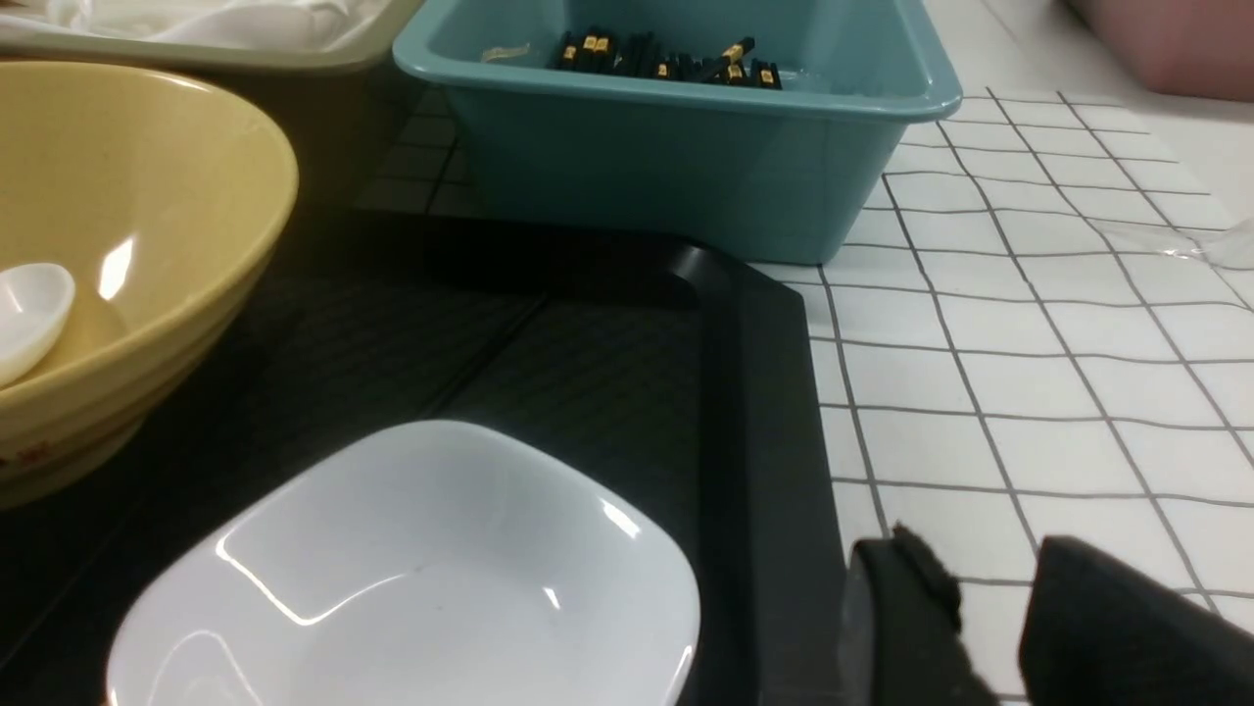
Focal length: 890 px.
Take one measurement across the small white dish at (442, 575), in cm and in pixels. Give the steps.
Real size ≈ 13.2 cm
Edges: (175, 563), (687, 563)
Apparent size = 687 - 175 = 512 px
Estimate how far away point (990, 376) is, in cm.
36.8
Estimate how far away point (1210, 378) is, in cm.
37.6
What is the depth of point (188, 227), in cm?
32.1
